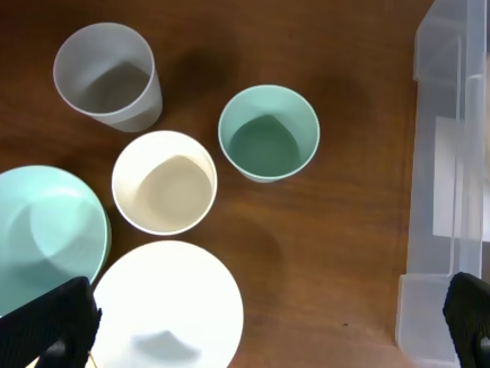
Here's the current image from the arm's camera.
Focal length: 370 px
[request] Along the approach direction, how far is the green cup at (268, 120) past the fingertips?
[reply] 26.5 centimeters more.
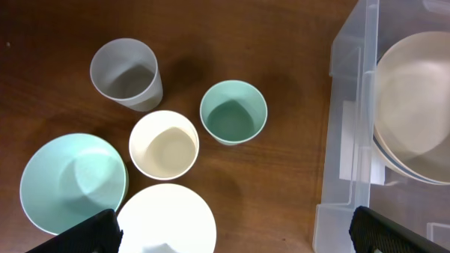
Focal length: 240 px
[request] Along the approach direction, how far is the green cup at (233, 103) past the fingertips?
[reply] 26.3 centimeters more.
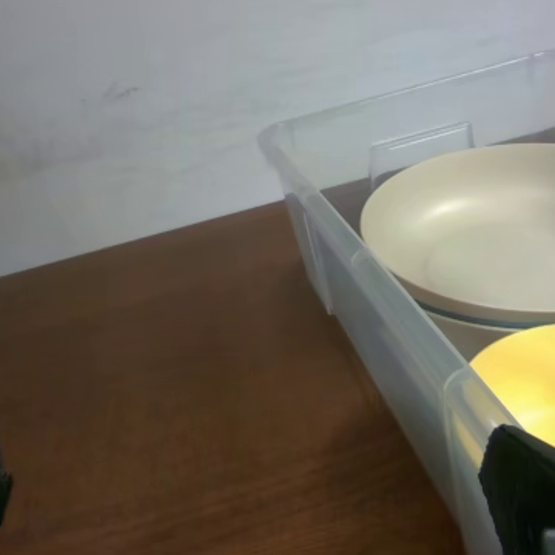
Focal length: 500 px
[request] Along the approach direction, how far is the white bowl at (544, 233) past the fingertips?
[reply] 28.4 centimeters more.
